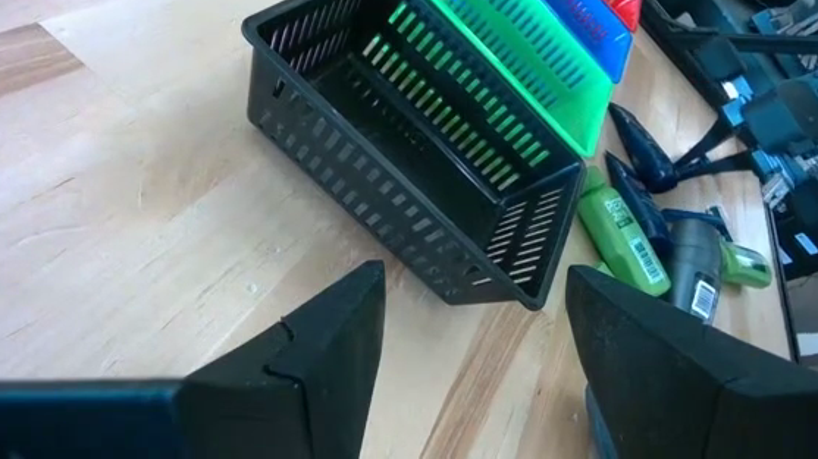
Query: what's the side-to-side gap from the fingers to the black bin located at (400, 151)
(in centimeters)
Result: left 3.0 centimeters
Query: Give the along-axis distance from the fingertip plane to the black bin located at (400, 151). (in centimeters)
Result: approximately 16.8 centimeters
